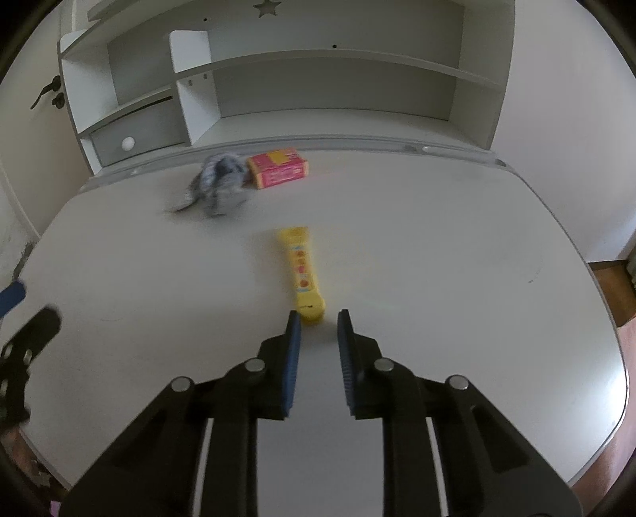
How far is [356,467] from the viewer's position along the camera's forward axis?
0.221 ft

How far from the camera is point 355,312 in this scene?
0.374 ft

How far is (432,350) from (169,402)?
0.11 metres

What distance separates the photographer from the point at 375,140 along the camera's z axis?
0.867 feet

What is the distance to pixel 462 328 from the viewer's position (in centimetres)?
10.6

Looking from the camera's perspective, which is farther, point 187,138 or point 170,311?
point 187,138

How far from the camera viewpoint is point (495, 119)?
0.26 metres

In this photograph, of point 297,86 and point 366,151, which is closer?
point 366,151

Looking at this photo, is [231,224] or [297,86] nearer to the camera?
[231,224]

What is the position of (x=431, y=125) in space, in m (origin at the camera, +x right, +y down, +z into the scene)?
(0.183, -0.224, 0.332)

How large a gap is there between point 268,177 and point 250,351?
137mm

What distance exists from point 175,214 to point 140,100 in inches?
10.63

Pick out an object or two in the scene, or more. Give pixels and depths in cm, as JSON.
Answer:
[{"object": "pink box", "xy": [278, 168], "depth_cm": 18.8}, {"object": "crumpled grey wrapper", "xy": [221, 185], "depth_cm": 16.9}, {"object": "white desk", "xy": [437, 259], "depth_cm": 13.7}, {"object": "yellow wrapper", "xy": [301, 273], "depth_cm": 12.6}]

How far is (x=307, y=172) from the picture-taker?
0.668 feet

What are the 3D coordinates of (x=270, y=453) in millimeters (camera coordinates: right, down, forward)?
(-19, 72, 71)

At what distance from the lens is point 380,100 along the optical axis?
378mm

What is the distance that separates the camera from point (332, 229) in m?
0.15

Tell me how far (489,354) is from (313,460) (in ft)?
0.31
